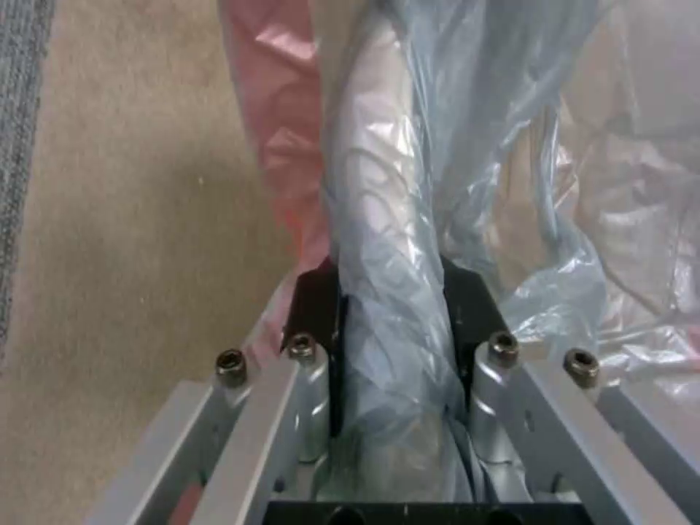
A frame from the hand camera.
What's the 3D distance point [176, 313] to point [71, 340]?
Roughly 7.7 cm
Say the depth of point [106, 160].
Roughly 31.4 cm
How far would I have to move to get from point [71, 285] to point [146, 78] in a straight line?
Roughly 15.6 cm
